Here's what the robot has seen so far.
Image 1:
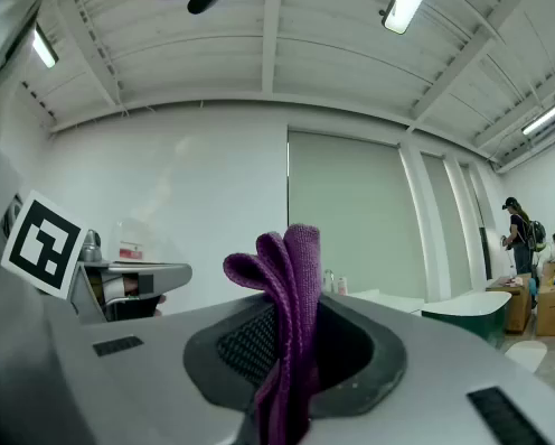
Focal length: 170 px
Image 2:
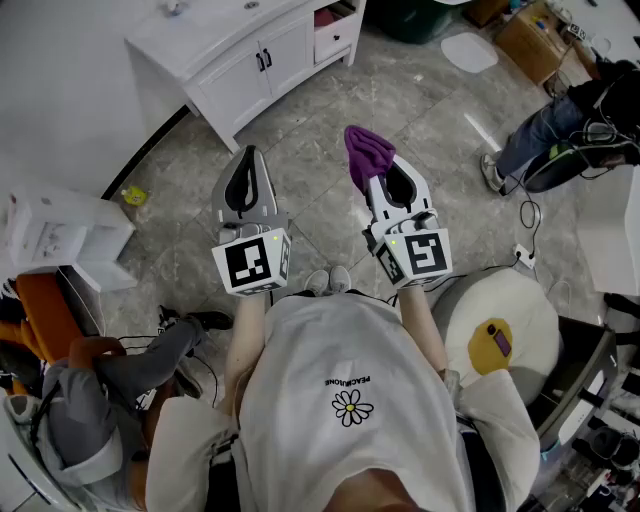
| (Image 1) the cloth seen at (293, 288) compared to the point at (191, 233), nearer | cloth seen at (293, 288) |
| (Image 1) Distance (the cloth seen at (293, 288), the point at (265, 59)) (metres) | 1.77 |
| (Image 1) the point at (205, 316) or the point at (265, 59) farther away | point at (265, 59) |
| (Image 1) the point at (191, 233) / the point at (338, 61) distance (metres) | 2.04 |
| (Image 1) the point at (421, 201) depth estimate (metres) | 1.52 |
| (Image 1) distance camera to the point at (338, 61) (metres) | 1.14 |
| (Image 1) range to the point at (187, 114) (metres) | 1.54 |
